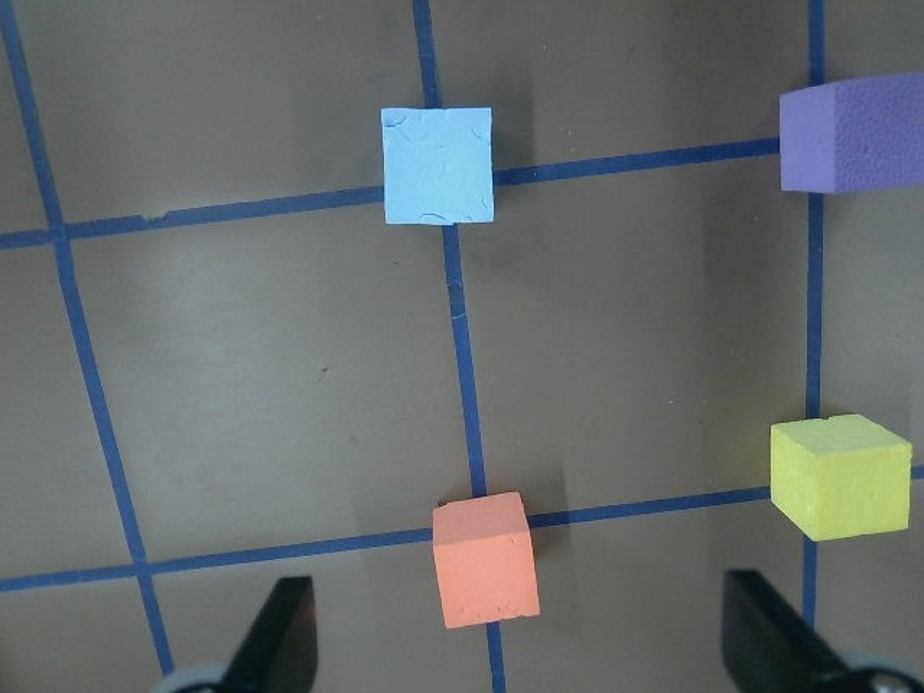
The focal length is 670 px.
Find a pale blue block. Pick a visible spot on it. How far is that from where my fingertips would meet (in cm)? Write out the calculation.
Where the fingertips would meet: pixel (514, 588), depth ≈ 16.0 cm
Pale blue block: pixel (438, 147), depth ≈ 36.0 cm
Ahead = object depth − fingertip depth = 36.0 − 16.0 = 20.0 cm
Right of the fingertips ≈ -2.6 cm
Down from the fingertips ≈ -16.4 cm
Total distance = √(ahead² + right² + down²) = √(20.0² + (-2.6)² + (-16.4)²) = 26.0 cm
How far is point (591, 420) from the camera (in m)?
0.461
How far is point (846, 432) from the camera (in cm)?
43.7
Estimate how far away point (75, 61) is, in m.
0.398
